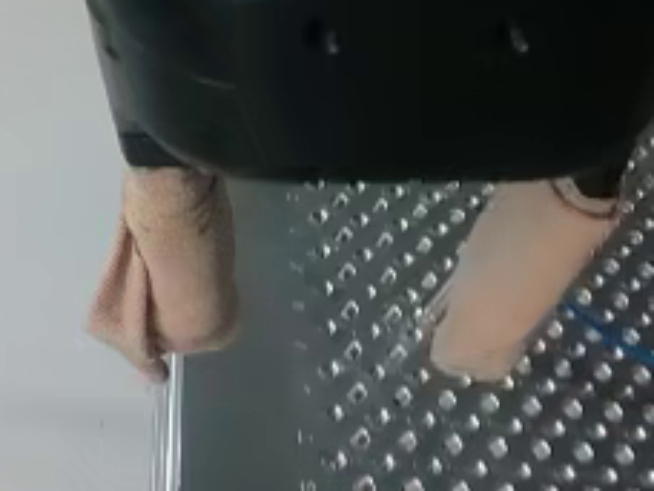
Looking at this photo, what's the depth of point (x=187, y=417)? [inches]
about 13.2in
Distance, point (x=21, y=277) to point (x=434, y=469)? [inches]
about 7.3in
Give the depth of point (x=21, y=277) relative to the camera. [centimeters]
about 34.9cm
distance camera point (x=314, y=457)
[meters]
about 0.341m
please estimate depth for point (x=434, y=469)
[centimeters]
about 35.5cm
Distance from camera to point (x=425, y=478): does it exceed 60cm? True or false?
false
